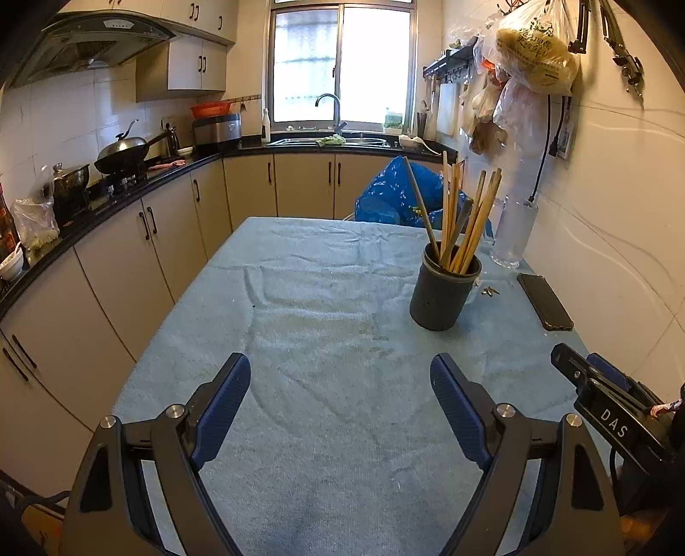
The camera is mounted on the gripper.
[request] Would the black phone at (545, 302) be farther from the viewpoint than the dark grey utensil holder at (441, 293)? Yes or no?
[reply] Yes.
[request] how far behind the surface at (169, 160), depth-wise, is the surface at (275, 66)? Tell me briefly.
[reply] About 28.3cm.
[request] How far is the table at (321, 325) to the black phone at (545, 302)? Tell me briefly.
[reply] It comes to 42.4cm.
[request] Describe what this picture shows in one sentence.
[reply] A gripper's two jaws reach over a table covered with a blue cloth in a kitchen, with a dark cup of sticks and a phone on the table.
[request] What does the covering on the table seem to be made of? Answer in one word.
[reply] Fabric
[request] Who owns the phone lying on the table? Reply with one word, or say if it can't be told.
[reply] Unknown
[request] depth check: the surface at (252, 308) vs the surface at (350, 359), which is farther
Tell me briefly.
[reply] The surface at (252, 308) sits farther back.
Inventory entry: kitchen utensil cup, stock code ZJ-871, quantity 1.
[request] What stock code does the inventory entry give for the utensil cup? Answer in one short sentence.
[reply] The stock code is ZJ-871.
